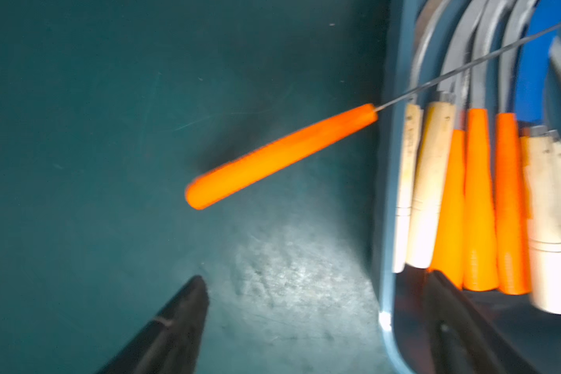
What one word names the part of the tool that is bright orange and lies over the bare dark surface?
Handle
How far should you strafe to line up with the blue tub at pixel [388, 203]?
4.9 cm right
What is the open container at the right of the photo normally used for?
Holding or storing things
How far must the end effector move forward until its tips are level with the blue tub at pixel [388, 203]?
6.6 cm
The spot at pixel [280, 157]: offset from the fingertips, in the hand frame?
1.6 cm left, then 1.3 cm up, then 7.5 cm forward
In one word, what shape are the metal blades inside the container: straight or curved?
Curved
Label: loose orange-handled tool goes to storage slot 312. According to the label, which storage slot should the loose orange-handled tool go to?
Slot 312
